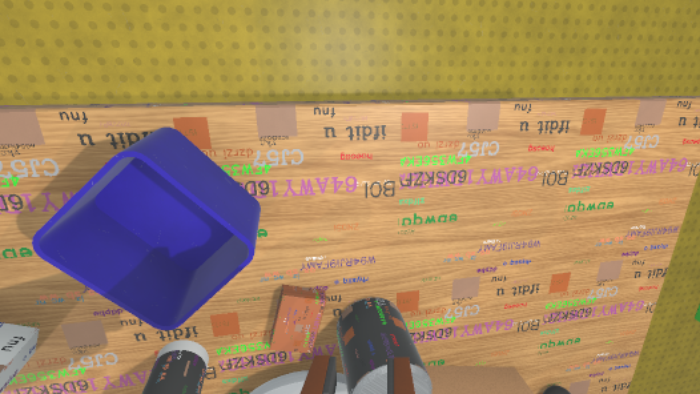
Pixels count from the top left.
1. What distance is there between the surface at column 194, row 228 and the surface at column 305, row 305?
around 13 centimetres
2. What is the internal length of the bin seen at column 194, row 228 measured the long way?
around 10 centimetres
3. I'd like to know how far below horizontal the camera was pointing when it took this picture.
around 69 deg
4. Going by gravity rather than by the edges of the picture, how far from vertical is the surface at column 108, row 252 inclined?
around 0 deg
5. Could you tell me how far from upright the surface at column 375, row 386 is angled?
around 89 deg
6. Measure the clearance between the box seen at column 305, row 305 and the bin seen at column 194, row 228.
around 7 centimetres
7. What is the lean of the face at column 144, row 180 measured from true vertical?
around 90 deg
